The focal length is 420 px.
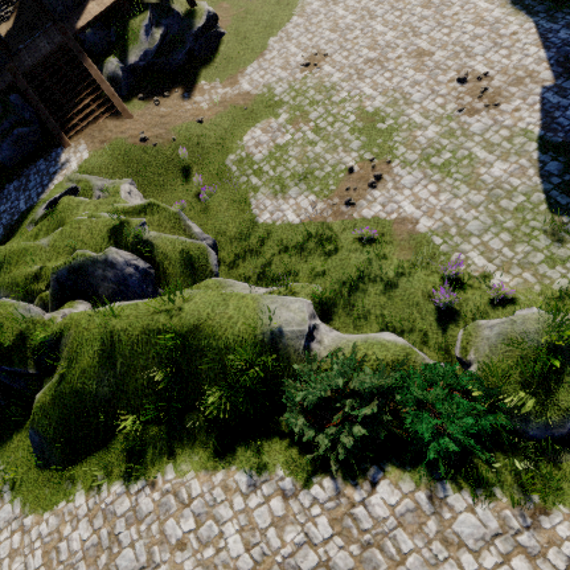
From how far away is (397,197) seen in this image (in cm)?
1381

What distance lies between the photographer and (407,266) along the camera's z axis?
12.2m

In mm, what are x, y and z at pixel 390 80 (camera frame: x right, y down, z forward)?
(3983, -7752, 16822)

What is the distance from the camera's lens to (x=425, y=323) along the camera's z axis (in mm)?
10803

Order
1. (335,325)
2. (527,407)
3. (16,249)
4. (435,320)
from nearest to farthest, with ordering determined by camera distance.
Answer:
(527,407) → (435,320) → (335,325) → (16,249)

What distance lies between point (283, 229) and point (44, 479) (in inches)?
396

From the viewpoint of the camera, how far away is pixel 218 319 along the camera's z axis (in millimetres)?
9339

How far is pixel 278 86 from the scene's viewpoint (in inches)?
756

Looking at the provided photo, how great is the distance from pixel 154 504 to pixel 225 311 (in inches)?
166

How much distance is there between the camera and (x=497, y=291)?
35.4 feet

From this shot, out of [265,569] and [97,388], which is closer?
[265,569]

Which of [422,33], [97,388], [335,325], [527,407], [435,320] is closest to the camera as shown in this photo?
[527,407]

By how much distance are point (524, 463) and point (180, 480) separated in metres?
6.37

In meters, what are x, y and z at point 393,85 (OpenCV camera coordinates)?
(4.04, -7.47, 16.63)

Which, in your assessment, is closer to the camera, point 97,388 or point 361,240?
point 97,388

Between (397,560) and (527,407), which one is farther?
(527,407)

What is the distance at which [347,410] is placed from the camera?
25.2 feet

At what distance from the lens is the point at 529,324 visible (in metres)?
8.16

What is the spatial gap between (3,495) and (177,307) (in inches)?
249

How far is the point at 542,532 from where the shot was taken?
666cm

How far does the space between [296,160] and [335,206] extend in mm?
3051

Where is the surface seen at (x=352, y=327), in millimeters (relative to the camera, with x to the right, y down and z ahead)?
(1787, 1172, 11424)

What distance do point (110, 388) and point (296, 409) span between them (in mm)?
4264
